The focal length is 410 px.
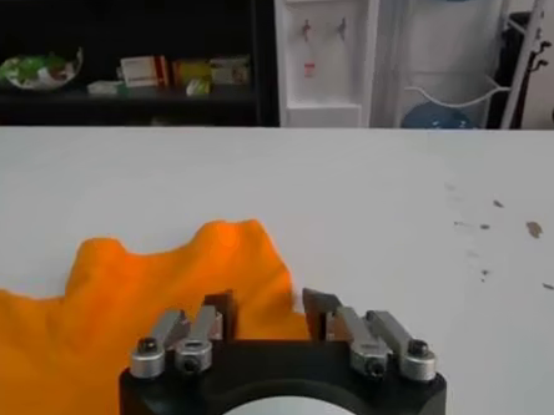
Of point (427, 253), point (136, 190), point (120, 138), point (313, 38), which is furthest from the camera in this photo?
point (313, 38)

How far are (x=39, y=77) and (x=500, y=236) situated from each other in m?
1.684

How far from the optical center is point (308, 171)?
13.95 inches

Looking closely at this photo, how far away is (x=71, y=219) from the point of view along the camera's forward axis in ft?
1.021

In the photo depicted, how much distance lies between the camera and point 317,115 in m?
1.364

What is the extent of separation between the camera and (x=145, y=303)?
0.781 ft

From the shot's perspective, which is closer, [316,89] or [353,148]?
[353,148]

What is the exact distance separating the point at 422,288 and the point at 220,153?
22.3 centimetres

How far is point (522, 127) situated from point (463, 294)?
1.688 meters

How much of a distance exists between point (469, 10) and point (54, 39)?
160.6 cm

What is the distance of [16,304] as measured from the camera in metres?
0.237

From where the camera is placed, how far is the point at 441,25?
58.07 inches

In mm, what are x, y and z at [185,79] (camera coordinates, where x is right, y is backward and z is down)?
(-362, -1602, -505)

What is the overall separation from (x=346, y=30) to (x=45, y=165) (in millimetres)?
1045

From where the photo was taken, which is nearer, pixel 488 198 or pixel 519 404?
pixel 519 404

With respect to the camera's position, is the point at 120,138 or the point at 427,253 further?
the point at 120,138

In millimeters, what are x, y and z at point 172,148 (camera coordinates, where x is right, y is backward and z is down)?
(-103, -401, -58)

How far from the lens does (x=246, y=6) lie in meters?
1.499

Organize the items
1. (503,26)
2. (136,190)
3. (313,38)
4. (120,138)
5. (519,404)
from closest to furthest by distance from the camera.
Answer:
(519,404)
(136,190)
(120,138)
(313,38)
(503,26)

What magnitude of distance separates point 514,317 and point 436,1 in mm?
1489

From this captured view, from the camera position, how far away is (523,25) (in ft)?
4.378

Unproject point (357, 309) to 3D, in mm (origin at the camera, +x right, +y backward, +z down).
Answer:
(44, -230, 56)

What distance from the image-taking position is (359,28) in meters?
1.208
